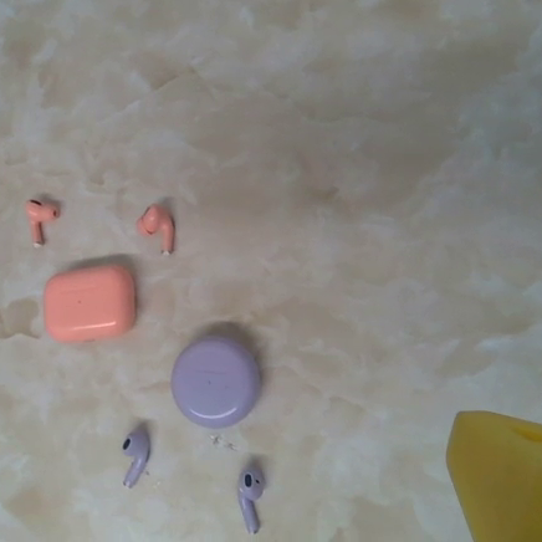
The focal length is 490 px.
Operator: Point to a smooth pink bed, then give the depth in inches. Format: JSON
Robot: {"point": null, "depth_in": null}
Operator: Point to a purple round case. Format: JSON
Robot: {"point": [216, 378]}
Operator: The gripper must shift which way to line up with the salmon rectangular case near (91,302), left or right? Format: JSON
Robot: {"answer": "left"}
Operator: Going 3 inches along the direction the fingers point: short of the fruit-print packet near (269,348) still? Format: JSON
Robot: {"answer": null}
